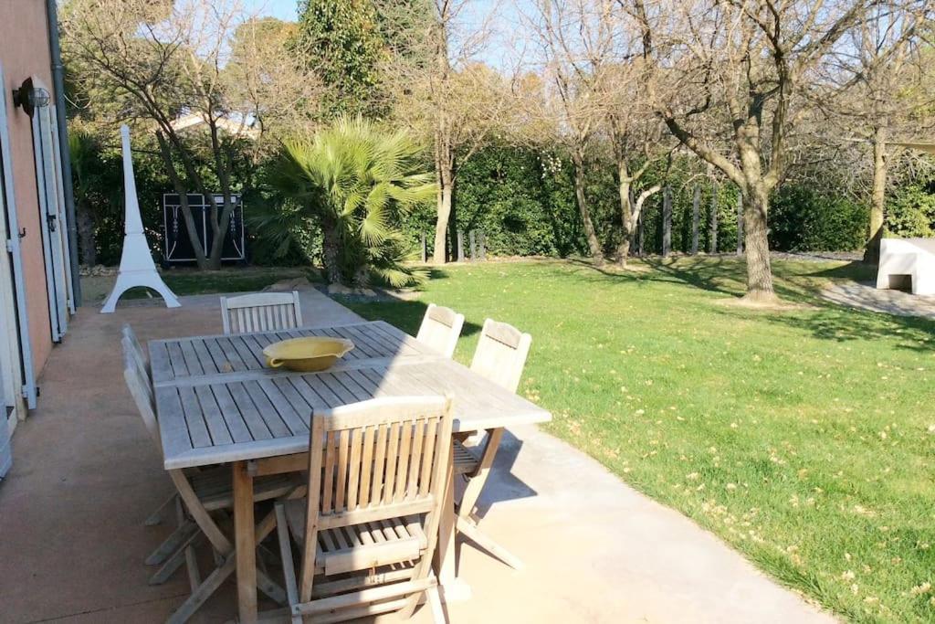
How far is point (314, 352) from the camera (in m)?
3.186
